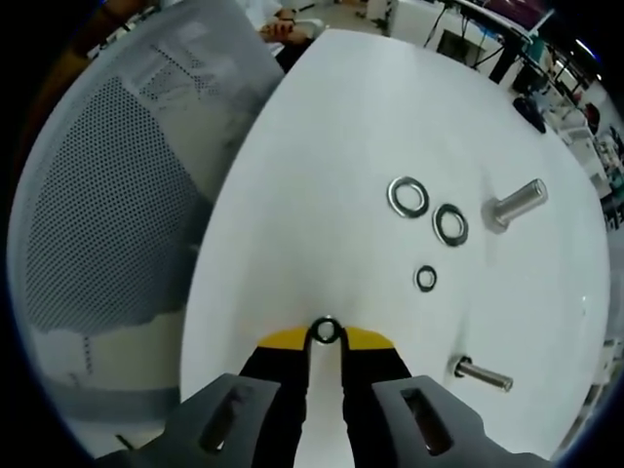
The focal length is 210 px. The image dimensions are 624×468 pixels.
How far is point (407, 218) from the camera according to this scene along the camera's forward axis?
0.463 feet

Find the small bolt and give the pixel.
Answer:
[483,374]

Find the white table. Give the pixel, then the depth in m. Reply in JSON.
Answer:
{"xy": [322, 146], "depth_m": 0.159}

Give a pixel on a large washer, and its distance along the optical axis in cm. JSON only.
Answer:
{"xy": [438, 222], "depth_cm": 13.9}

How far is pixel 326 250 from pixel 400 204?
0.065 m

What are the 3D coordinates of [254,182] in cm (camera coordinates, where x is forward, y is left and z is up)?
(15.2, 5.0, 4.3)

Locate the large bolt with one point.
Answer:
(514, 205)

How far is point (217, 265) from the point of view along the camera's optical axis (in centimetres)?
13.5

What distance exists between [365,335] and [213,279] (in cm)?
10.8

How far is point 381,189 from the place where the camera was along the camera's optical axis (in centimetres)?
14.8

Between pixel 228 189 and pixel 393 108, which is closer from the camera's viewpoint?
pixel 228 189

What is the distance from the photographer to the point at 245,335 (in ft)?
0.400

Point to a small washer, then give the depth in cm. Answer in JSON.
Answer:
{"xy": [327, 320], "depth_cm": 12.4}

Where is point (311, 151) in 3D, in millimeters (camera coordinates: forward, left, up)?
(158, 6, 71)

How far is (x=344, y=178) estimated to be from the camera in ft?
0.494

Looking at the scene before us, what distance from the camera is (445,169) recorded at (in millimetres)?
153

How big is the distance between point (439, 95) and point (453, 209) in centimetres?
17.5

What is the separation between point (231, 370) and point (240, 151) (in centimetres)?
17.7

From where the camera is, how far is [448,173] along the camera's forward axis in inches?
5.98

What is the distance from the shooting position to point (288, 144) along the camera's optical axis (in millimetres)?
161

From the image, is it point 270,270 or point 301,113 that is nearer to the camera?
point 270,270
